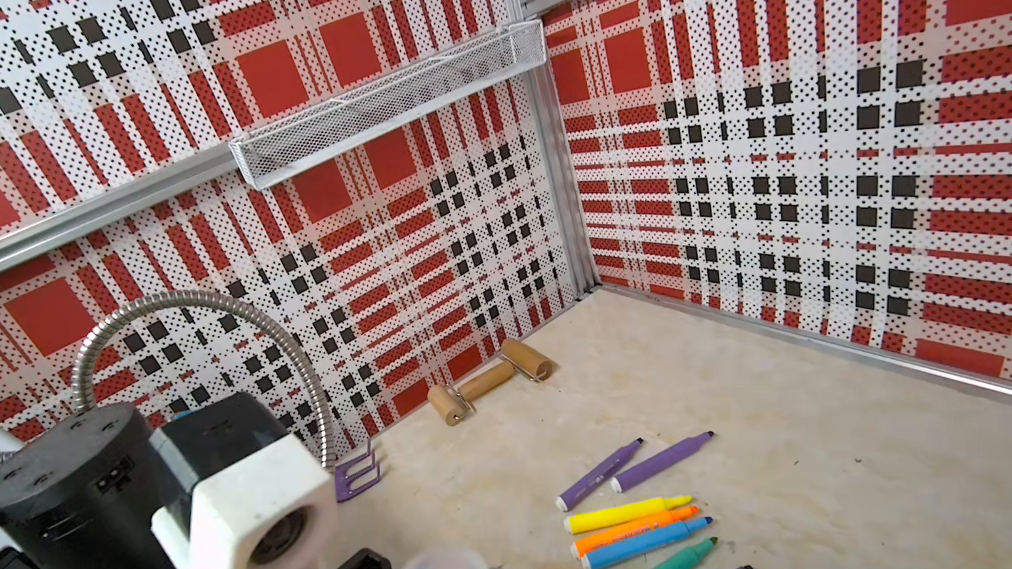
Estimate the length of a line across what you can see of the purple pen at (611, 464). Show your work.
Actual size ≈ 12.3 cm
Edge pixels: (558, 507), (643, 439)
Apparent size = √((643 - 558)² + (507 - 439)²) = 109 px
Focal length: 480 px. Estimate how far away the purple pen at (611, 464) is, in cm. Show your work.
Depth = focal length · actual size / apparent size = 480 · 12.3 / 109 = 54.2 cm
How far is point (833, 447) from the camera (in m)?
0.459
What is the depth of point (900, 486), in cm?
40.9
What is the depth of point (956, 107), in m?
0.417
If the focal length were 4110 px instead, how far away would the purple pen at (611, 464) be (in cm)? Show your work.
Depth = focal length · actual size / apparent size = 4110 · 12.3 / 109 = 463.8 cm
